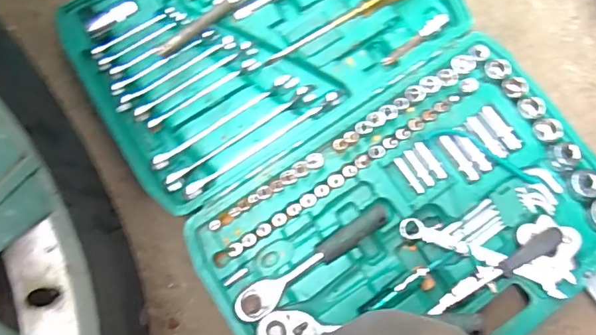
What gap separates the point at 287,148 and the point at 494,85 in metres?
0.271

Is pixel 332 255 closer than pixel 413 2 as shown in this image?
Yes

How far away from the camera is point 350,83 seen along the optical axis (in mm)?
592

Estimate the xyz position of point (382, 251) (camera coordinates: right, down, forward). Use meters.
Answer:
(0.105, 0.101, 0.568)

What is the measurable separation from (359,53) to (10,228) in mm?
407

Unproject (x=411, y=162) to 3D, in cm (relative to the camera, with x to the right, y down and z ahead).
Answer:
(14.0, -0.7, 55.9)

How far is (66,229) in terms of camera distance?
0.505 meters

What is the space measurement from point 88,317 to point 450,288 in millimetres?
372

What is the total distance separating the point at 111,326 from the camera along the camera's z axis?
0.506 m

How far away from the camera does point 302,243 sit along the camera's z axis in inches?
22.27

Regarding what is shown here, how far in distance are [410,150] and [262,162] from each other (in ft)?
0.589

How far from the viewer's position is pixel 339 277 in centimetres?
55.2

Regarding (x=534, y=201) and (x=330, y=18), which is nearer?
(x=534, y=201)

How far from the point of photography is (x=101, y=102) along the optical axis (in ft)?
2.036

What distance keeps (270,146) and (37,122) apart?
0.772 ft

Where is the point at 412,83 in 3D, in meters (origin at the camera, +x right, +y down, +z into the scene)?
(0.145, -0.105, 0.574)

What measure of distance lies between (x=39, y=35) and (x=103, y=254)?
0.346 m

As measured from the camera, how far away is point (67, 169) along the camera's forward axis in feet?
1.730

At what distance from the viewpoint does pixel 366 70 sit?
1.955ft

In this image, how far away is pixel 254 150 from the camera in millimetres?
588

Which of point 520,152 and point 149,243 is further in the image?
point 149,243
